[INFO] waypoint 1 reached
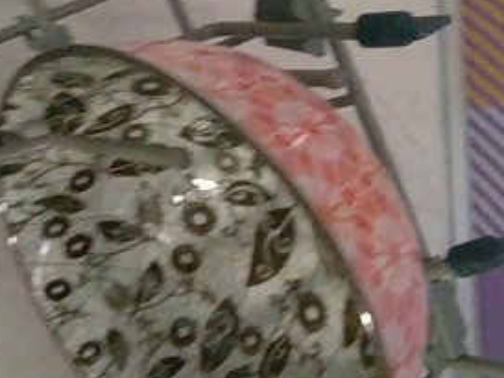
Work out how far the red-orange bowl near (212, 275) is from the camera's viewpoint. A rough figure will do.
21 cm
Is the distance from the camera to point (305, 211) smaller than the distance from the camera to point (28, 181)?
Yes
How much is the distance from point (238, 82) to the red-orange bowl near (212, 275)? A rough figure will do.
9 cm
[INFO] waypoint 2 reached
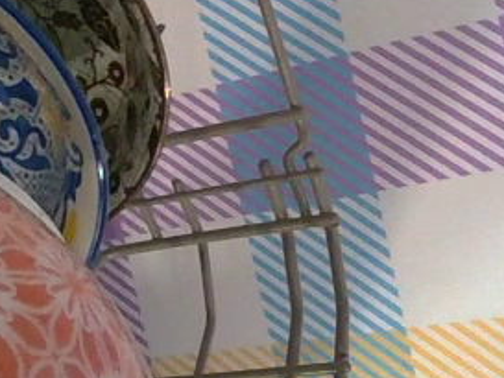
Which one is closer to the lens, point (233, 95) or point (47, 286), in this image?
Point (47, 286)
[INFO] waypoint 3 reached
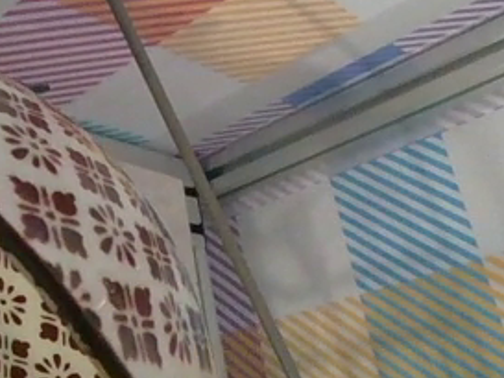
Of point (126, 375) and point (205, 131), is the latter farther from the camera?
Yes
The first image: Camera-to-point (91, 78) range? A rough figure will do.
16 cm
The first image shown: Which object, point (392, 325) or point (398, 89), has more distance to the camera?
Point (398, 89)
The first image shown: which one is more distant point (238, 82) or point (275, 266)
Point (275, 266)
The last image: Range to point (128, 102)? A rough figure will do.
46 cm
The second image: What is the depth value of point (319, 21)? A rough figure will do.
45 cm
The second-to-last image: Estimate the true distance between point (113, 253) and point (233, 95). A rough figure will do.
13 cm
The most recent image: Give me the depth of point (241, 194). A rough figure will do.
57 cm
